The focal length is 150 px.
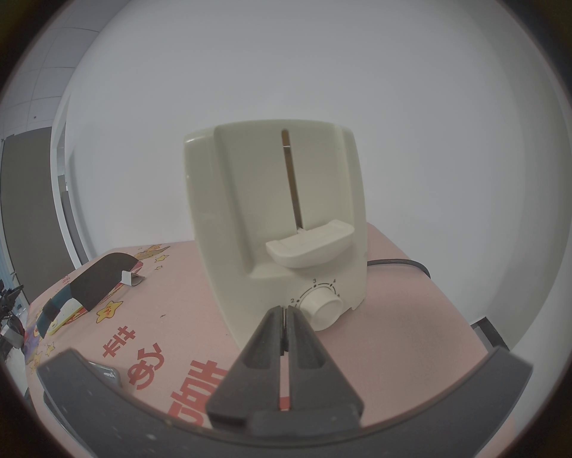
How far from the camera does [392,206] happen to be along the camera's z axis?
12.90 inches

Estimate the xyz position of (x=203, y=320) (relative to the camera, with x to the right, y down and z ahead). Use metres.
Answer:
(-0.093, 0.103, 0.145)

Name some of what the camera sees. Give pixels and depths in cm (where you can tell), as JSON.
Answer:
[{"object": "lever", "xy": [308, 242], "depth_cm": 7.9}, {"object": "dial", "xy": [322, 306], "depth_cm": 8.9}, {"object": "cord", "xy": [399, 262]}, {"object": "knife", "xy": [99, 280]}]

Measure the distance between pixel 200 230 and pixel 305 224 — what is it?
6.0cm

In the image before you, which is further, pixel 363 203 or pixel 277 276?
pixel 363 203

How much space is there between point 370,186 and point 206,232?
35.9cm

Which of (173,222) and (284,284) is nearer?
(284,284)

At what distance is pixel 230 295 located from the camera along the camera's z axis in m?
0.08

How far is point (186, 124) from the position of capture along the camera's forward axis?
0.33m

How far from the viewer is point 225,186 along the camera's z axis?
71 mm

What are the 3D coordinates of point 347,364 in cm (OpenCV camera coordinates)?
(4.5, 10.0, 8.6)

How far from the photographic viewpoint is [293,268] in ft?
0.30

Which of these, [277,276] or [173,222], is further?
[173,222]

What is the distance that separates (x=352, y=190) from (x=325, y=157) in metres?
0.03

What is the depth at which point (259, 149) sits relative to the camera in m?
0.07

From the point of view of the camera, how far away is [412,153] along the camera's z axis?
0.903 ft

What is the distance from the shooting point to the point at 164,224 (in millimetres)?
437

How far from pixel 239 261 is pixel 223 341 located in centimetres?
10.3
